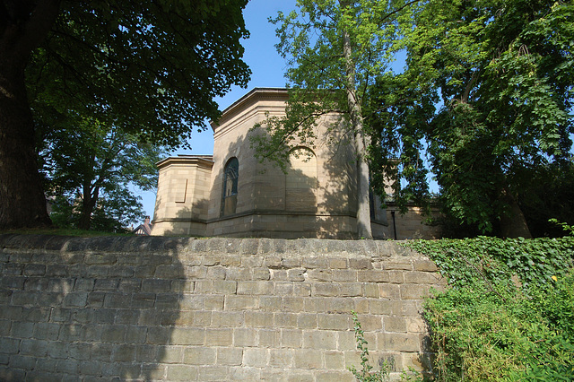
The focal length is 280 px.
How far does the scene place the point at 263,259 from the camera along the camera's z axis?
4430 millimetres

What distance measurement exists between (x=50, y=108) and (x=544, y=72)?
49.1 ft

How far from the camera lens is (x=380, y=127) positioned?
10922mm

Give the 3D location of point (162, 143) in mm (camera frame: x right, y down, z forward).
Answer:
(-4405, -1670, 9836)

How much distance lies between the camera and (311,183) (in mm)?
13312

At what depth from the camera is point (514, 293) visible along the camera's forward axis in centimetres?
398

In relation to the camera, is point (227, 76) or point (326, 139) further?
point (326, 139)

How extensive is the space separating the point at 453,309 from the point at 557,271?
1807 mm

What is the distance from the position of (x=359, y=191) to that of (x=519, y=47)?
567 centimetres

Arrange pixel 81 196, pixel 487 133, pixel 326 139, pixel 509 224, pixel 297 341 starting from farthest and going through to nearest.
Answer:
pixel 81 196
pixel 326 139
pixel 509 224
pixel 487 133
pixel 297 341

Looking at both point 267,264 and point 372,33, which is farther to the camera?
point 372,33

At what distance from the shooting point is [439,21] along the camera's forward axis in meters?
9.34

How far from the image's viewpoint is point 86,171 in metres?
15.9

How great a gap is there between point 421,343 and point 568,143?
9808 millimetres

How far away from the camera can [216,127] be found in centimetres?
1705

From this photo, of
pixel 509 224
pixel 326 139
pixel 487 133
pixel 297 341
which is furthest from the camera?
pixel 326 139

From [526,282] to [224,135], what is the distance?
1486 cm

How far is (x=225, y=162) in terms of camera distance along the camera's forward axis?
615 inches

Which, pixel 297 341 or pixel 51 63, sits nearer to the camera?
pixel 297 341

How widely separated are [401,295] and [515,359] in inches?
61.5

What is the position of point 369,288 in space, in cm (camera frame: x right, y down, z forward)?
(130, 152, 434)

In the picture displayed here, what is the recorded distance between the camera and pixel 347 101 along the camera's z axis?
1055cm

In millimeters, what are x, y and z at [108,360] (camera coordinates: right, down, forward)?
(-2660, 2539, 4145)
